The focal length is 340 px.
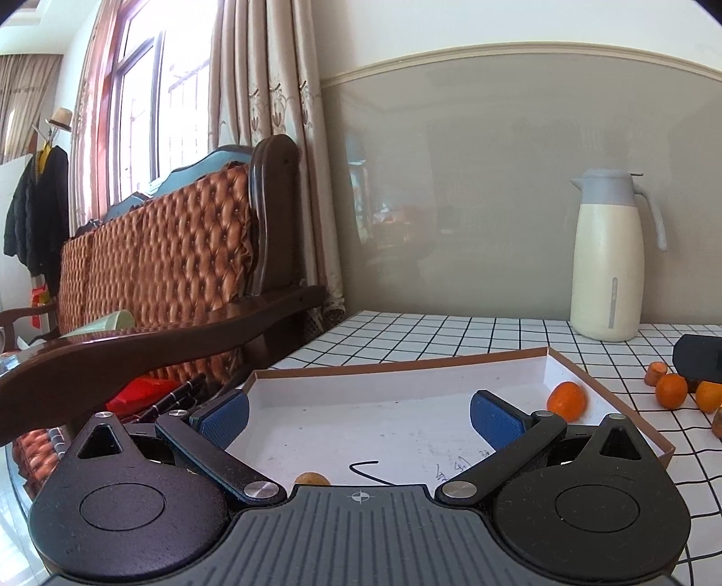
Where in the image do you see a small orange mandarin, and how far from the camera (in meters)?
(567, 400), 0.255 meters

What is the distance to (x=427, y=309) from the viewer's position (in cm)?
69.8

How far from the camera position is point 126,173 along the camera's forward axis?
4.731 feet

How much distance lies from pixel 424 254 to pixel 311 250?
0.24 meters

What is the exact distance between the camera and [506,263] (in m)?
0.60

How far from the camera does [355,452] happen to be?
0.885 ft

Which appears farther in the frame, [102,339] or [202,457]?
[102,339]

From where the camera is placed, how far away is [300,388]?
342mm

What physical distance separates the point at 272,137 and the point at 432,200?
1.155 feet

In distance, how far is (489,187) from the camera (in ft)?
1.91

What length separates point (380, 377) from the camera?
34.2 cm

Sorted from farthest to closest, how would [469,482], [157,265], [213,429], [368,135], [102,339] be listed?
[157,265] > [368,135] > [102,339] > [213,429] > [469,482]

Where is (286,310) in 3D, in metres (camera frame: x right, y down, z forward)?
(-0.133, -0.002, 0.592)

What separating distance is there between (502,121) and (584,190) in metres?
0.22

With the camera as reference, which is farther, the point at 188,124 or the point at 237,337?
the point at 188,124

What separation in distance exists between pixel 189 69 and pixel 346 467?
1.56 meters

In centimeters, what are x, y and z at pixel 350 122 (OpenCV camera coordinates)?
(-2.3, -41.9, 66.5)

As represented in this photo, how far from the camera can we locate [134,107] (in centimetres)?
129.9

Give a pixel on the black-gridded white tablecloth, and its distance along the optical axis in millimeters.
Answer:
(429,334), 554 millimeters
